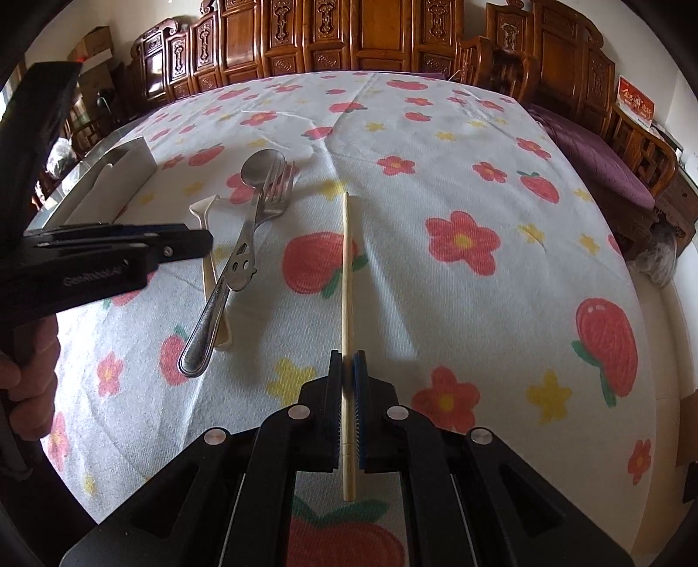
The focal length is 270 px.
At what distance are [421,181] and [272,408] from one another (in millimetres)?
199

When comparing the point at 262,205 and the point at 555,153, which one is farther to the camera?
the point at 555,153

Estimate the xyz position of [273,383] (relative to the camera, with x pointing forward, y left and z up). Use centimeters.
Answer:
(12.6, 3.7, -4.5)

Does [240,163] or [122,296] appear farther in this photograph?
[240,163]

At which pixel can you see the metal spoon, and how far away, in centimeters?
[262, 168], 21.2 centimeters

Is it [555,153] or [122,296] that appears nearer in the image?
[122,296]

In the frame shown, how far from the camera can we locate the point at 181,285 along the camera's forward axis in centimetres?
16.2

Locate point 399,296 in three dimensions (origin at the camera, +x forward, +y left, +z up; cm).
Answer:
(14.9, -2.9, -0.1)

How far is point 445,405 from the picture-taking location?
0.380ft

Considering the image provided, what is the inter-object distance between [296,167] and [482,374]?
22.2 centimetres

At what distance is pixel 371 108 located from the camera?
0.30m

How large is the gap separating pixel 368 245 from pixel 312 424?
0.12 m

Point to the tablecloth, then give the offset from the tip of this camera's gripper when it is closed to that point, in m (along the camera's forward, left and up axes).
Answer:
(436, 305), offset (0.015, -0.049, 0.030)

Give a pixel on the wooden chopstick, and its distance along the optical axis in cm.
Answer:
(347,279), 15.2 cm

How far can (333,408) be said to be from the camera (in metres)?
0.08

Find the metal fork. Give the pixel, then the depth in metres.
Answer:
(271,196), 0.200 metres

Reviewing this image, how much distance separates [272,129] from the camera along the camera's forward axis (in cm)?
28.3

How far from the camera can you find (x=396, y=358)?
0.13 meters

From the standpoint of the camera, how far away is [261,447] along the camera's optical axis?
0.203 feet

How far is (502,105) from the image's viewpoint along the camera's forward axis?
0.35m

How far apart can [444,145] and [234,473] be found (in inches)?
12.24
